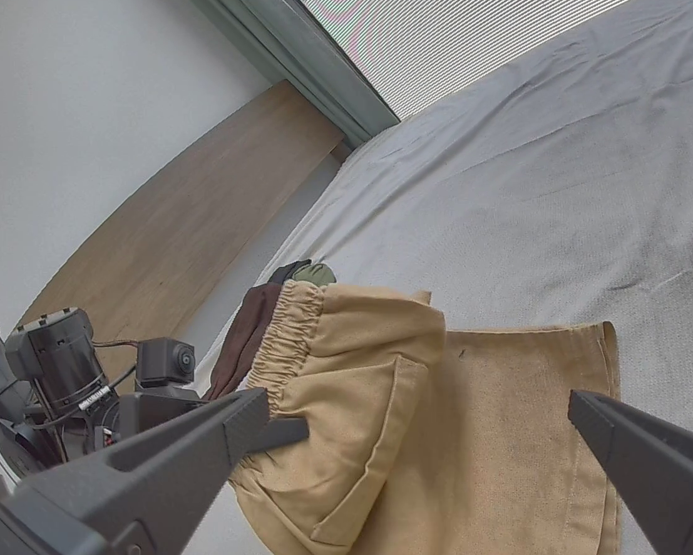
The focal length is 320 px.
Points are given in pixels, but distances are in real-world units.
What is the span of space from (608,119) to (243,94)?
1376mm

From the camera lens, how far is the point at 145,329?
2.981 feet

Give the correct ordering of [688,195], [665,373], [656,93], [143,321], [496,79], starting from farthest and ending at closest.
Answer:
[143,321]
[496,79]
[656,93]
[688,195]
[665,373]

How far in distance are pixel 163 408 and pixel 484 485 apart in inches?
8.55

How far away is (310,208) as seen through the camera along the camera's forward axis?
4.268ft

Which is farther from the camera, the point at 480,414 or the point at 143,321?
the point at 143,321

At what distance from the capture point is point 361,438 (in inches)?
7.01

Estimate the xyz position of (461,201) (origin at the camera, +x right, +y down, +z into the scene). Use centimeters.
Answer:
(17.6, -11.7, 47.1)

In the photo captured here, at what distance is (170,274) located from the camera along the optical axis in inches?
38.47

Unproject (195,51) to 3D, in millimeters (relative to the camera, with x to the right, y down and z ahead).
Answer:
(-690, -913, 1149)

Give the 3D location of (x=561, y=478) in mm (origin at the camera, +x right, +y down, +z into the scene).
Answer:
(128, 135, 163)

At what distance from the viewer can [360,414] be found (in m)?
0.183

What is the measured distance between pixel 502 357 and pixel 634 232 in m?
0.162

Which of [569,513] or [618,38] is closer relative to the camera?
[569,513]

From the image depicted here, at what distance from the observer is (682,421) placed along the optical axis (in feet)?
0.389

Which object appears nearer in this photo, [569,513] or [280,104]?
[569,513]

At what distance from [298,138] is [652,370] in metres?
1.391

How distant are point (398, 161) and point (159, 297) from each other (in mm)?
809

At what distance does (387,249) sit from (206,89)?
44.83 inches

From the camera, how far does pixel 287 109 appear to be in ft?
4.287

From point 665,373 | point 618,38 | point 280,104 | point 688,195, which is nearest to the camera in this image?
point 665,373

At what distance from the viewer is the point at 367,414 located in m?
0.183

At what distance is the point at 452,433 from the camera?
242mm
